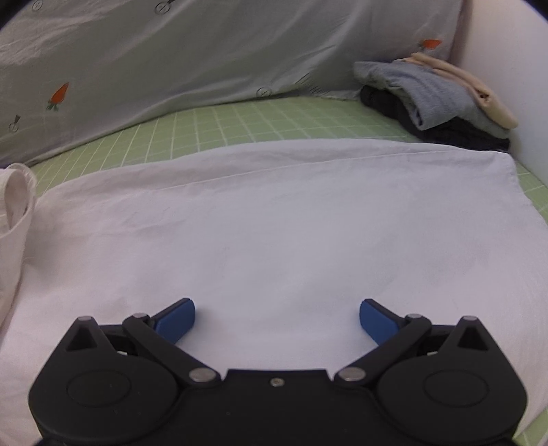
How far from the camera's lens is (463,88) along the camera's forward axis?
0.298m

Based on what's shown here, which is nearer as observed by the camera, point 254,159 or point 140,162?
point 254,159

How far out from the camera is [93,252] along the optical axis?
0.161m

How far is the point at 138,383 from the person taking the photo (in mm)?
47

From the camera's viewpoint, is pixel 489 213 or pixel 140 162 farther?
pixel 140 162

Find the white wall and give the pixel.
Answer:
(507, 61)

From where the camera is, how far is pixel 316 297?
0.152 m

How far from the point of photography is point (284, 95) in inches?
18.80

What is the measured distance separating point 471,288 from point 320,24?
50.5 centimetres

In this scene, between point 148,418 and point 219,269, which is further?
point 219,269

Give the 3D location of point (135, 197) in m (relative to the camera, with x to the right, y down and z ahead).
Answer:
(-0.131, -0.038, 0.203)

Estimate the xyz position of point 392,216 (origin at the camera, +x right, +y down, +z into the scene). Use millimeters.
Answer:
(92, -19, 196)

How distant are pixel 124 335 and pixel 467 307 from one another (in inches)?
7.87

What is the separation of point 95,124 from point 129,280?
43.4 cm

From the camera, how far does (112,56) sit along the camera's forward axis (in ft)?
0.988

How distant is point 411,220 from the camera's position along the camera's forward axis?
192 millimetres

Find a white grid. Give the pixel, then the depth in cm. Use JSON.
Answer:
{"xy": [218, 126], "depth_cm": 36.4}

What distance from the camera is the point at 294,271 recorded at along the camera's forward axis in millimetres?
164

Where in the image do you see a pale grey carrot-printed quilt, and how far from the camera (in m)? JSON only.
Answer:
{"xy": [171, 61], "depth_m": 0.363}

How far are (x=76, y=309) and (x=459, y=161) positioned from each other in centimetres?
43.0
